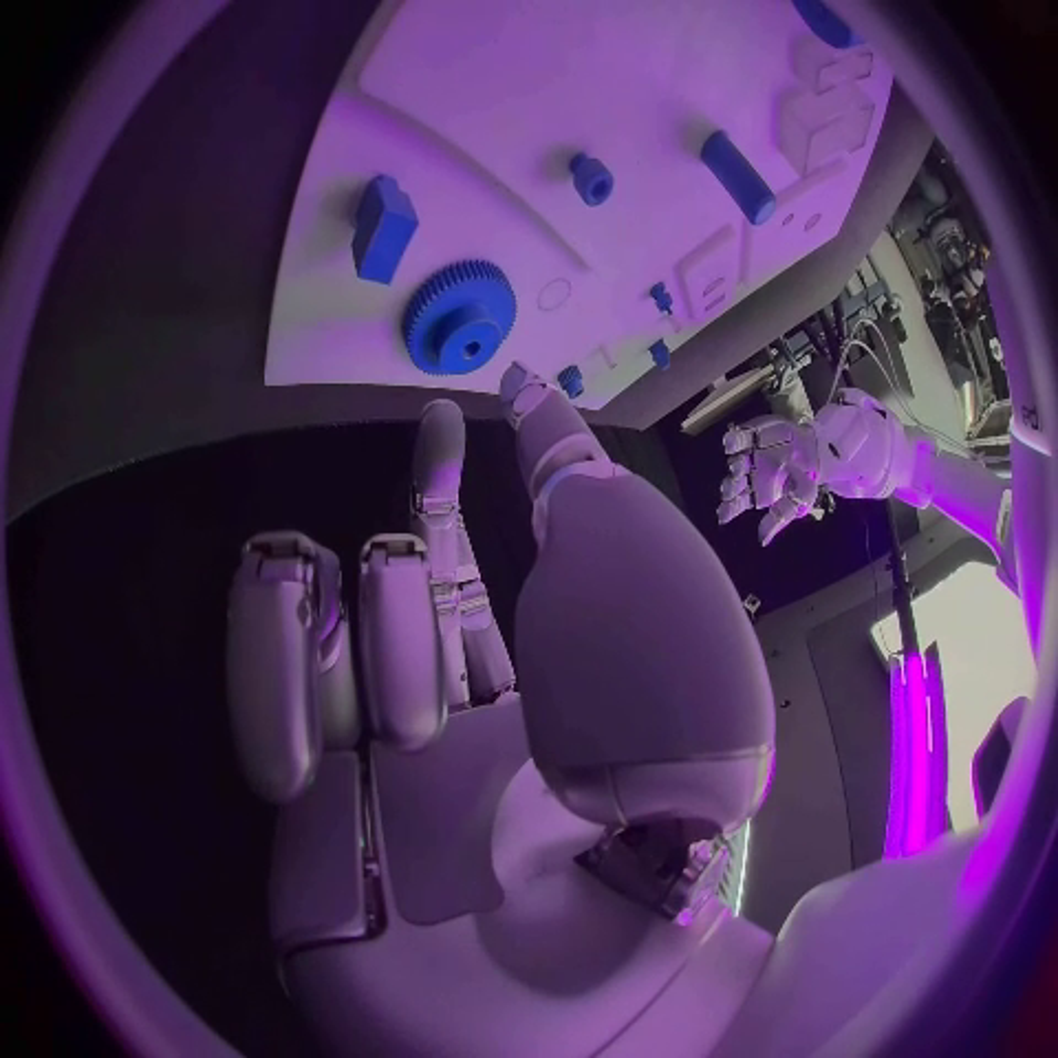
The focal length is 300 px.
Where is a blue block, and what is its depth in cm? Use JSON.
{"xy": [386, 221], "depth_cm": 6.3}
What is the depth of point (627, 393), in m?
0.404
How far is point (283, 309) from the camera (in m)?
0.086
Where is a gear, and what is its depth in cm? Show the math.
Position in the image: (457, 320)
Opposite edges: (459, 263), (459, 373)
Apparent span = 373 − 263 = 110 px
True span ≈ 4.7 cm
Distance = focal length × true span / apparent span = 300 × 4.7 / 110 = 12.8 cm
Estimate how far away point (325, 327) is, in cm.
10.6
